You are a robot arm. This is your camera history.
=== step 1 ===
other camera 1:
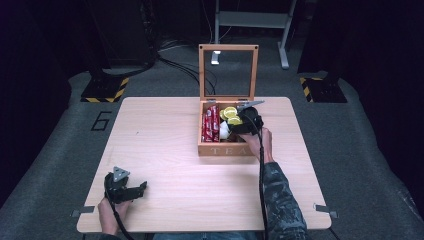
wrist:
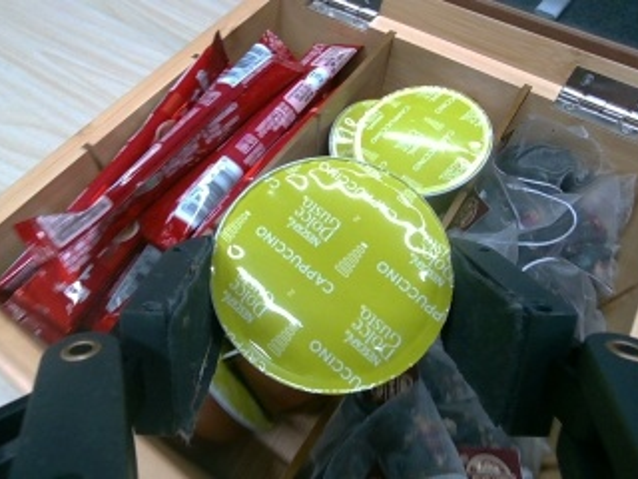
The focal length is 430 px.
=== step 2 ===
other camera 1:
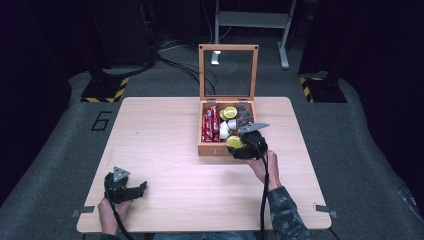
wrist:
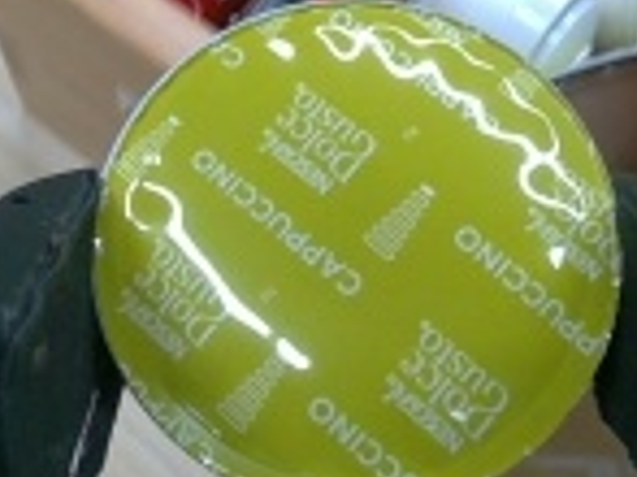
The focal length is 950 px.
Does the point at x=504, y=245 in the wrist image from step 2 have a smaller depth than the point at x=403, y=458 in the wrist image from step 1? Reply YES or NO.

YES

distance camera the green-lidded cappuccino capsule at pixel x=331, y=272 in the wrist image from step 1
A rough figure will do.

Around 9 centimetres

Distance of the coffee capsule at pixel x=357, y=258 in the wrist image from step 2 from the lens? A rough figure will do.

Around 9 centimetres

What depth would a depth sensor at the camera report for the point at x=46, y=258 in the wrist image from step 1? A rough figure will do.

Around 15 centimetres

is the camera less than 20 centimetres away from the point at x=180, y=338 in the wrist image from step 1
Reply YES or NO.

YES

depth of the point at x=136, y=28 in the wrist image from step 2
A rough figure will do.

Around 18 centimetres

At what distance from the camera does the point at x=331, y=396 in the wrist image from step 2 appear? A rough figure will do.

Around 9 centimetres

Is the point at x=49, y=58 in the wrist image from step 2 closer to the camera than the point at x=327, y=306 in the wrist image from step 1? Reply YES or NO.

NO

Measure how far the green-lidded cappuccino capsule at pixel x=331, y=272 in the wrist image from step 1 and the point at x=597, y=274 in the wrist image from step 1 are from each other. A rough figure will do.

Around 14 centimetres

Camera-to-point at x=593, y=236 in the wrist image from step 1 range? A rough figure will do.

Around 18 centimetres

